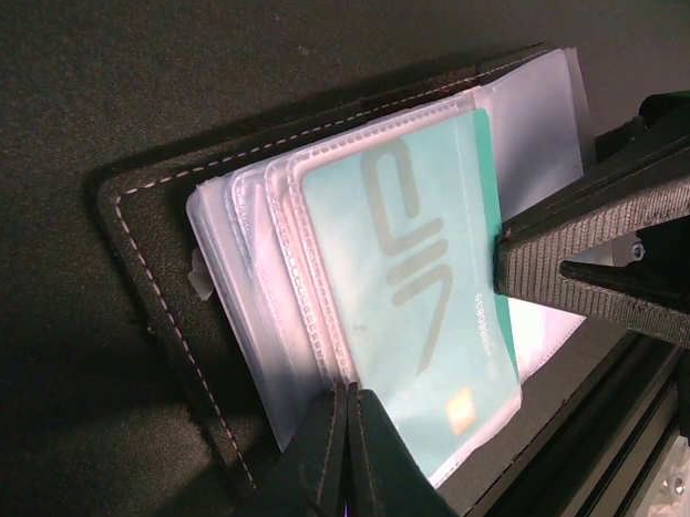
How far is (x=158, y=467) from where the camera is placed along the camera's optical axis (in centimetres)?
8.2

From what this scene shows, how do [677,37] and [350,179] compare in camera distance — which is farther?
[677,37]

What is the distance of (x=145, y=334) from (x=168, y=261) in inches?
0.55

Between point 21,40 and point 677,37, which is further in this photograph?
point 677,37

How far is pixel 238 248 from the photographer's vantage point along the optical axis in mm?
77

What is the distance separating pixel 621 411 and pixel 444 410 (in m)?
0.17

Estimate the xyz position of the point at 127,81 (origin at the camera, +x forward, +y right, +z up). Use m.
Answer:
(0.076, -0.038, 0.031)

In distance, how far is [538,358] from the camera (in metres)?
0.15

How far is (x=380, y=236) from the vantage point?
94mm

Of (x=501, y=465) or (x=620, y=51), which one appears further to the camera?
(x=620, y=51)

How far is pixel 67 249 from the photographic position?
72 mm

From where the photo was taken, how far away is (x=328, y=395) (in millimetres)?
86

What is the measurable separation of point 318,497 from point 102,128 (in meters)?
0.07

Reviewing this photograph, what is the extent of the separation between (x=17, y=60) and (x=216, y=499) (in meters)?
0.09

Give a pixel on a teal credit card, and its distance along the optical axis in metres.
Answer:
[414,291], 0.102 metres

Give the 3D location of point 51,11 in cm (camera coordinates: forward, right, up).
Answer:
(6.9, -4.7, 4.0)

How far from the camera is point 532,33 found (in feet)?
0.51

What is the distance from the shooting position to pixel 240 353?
0.09 meters
